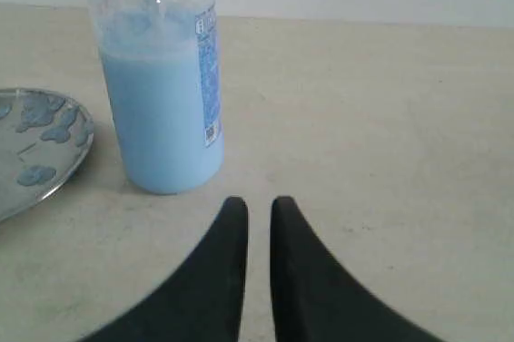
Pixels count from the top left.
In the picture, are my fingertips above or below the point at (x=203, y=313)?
above
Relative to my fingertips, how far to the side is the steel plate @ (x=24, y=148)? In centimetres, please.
left: 21.5
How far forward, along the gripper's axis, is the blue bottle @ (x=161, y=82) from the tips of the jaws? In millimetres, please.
191
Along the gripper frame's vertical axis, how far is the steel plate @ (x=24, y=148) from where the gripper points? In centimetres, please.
down: 10.3
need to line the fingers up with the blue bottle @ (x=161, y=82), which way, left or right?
left
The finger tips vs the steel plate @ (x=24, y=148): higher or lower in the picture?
lower
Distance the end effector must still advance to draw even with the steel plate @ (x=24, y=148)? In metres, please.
0.271
